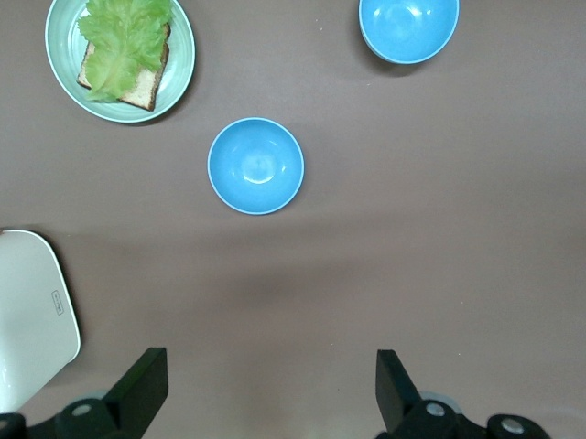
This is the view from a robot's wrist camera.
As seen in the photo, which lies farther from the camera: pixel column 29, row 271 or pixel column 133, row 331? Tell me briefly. I'd go with pixel column 133, row 331.
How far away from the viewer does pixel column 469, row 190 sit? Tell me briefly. 22.3 inches from the camera.
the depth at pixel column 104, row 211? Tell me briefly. Roughly 21.7 inches.
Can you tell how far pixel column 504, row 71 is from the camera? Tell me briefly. Approximately 20.9 inches.
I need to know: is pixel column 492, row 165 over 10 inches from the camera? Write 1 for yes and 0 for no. 1
